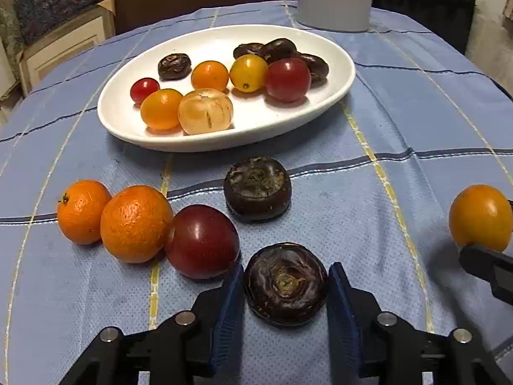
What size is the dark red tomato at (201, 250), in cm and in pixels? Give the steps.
Real span ≈ 3.8 cm
Opposite edges: (194, 279), (213, 207)
Apparent span = √((213 − 194)² + (279 − 207)²) = 74 px
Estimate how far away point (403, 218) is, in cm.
15.5
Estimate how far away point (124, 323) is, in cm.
11.8
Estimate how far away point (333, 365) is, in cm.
10.9
